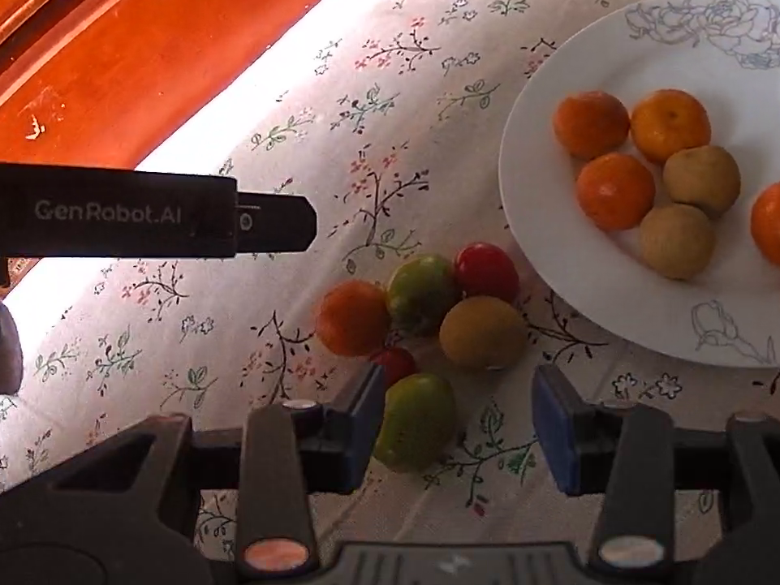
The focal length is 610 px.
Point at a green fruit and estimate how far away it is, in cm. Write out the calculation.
Position in the image: (417, 419)
Opposite edges: (408, 473), (431, 373)
Span in the image = √((431 − 408)² + (473 − 373)²) = 103 px
Real span ≈ 3.5 cm
Distance from the camera = focal length × real span / span in the image = 610 × 3.5 / 103 = 20.7 cm
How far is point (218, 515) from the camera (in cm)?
21.1
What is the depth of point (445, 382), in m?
0.20
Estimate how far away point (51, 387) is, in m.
0.29
